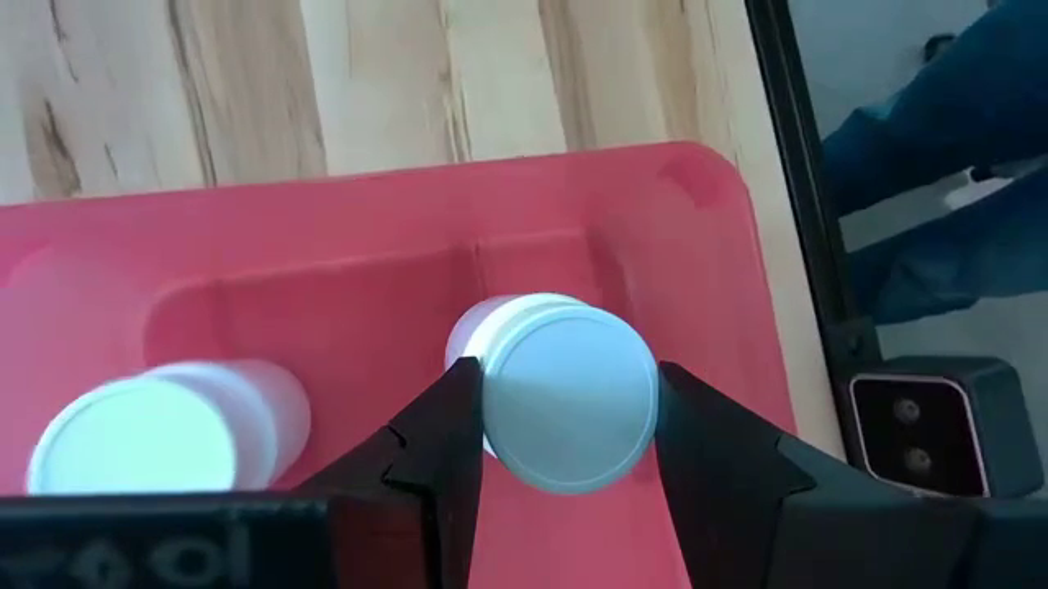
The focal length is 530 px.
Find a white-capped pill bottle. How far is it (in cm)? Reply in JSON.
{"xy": [569, 398], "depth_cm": 9.7}
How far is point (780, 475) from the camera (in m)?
0.063
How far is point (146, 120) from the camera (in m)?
0.173
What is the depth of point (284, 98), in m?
0.183
